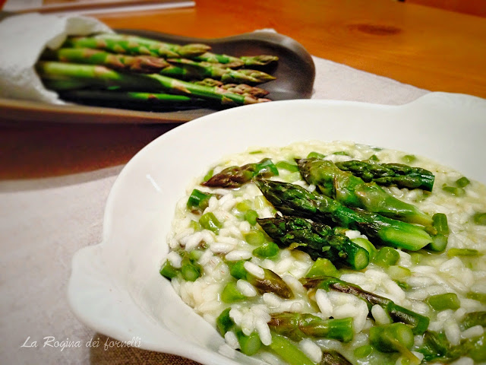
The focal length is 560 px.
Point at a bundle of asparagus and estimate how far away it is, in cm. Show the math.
Pixel: (152, 74)
Edges: (36, 65), (272, 79)
Size in pixels = sqrt((272 - 36)^2 + (79 - 65)^2) = 236 px
Physical size: about 16.8 cm
Distance from the camera = focal length * physical size / size in pixels = 560 * 16.8 / 236 = 39.9 cm
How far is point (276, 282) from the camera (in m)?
0.404
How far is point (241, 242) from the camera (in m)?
0.451
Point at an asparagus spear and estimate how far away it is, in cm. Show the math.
Pixel: (137, 81)
Edges: (36, 65), (266, 99)
Size in pixels = sqrt((266 - 36)^2 + (99 - 65)^2) = 232 px
Physical size: about 15.7 cm
Distance from the camera = focal length * physical size / size in pixels = 560 * 15.7 / 232 = 37.9 cm
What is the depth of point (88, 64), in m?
0.332
